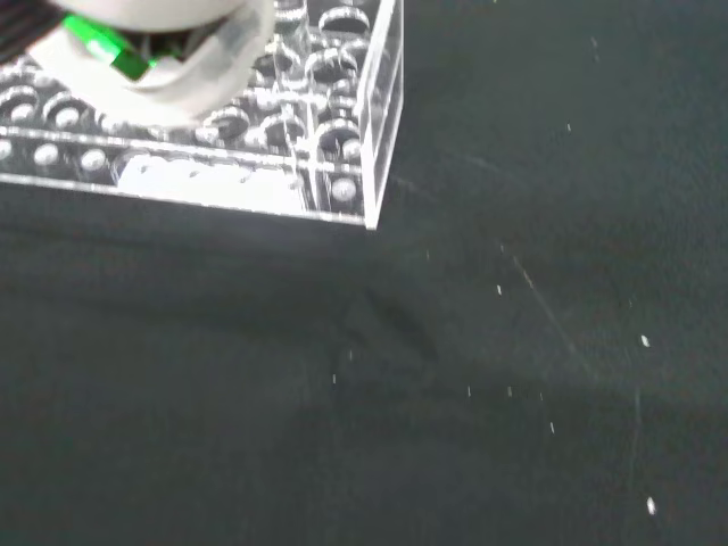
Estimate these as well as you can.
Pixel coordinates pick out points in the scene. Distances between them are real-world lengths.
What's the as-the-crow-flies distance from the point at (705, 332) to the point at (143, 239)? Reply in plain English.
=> The point at (705, 332) and the point at (143, 239) sit about 9.1 inches from each other.
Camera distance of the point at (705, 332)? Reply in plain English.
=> From where the picture was taken, the point at (705, 332) is about 10.6 inches away.
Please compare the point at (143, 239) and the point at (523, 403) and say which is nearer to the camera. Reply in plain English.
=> The point at (143, 239) and the point at (523, 403) differ in depth, and the closer of them is the point at (523, 403).
